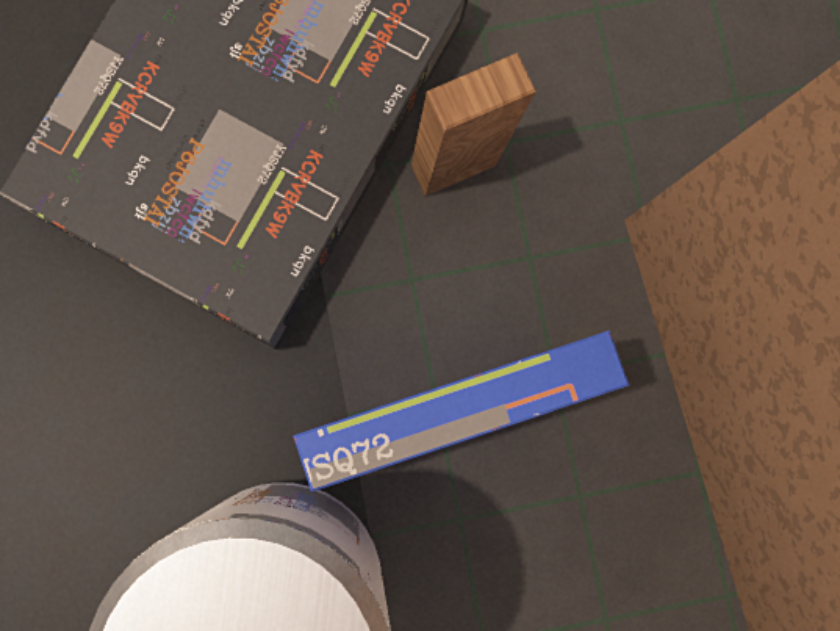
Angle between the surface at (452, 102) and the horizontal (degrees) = 0 deg
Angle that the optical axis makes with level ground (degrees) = 81 deg
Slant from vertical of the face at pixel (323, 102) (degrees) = 90 deg
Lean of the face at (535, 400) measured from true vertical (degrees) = 90 deg
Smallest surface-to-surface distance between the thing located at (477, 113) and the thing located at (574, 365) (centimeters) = 7.2 centimetres
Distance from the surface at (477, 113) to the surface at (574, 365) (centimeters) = 8.1 centimetres
